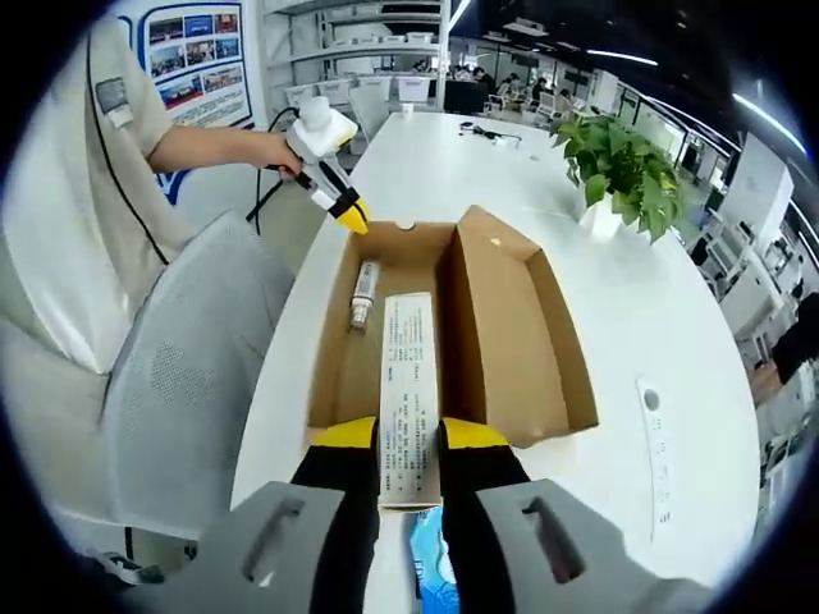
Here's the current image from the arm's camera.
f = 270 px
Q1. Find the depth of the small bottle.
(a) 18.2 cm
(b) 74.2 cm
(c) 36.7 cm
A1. c

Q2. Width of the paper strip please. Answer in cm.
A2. 2.7 cm

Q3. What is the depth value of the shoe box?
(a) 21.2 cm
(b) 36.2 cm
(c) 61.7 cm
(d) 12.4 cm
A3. b

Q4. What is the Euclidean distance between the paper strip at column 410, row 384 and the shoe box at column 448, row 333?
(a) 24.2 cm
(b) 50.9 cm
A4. a

